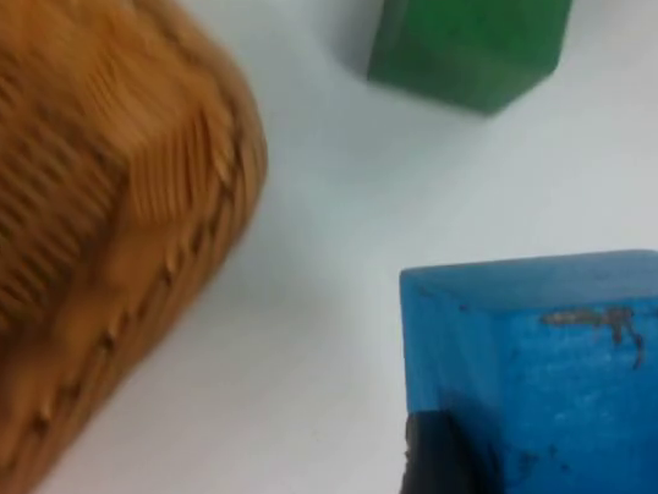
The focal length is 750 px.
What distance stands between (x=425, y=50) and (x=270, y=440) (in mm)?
137

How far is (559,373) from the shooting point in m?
0.10

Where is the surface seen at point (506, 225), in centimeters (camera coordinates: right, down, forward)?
(6.5, -0.8, 27.4)

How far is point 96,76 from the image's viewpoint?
8.60 inches

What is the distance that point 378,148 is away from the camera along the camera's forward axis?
268 mm

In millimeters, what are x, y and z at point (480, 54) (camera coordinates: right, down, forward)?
(45, -58, 226)

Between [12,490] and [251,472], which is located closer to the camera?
[12,490]

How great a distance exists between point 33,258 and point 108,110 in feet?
0.17

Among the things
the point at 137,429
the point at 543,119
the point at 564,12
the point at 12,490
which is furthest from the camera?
the point at 543,119

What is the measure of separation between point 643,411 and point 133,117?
0.17 meters

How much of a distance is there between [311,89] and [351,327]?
0.09m

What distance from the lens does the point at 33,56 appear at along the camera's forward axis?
22.9 centimetres

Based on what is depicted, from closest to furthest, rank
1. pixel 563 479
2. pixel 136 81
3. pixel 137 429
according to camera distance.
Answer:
pixel 563 479 → pixel 136 81 → pixel 137 429

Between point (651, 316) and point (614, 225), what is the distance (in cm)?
19.8

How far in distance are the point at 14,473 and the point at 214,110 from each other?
0.10 meters

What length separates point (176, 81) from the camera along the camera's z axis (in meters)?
0.19

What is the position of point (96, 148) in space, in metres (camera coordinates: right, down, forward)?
(-0.073, -0.031, 0.237)

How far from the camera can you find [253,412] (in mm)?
254

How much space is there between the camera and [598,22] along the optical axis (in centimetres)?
28.5

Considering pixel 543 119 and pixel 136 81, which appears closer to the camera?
pixel 136 81

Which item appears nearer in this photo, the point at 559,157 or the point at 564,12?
the point at 564,12

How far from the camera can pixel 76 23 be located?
202 mm

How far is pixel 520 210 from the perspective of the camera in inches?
10.85
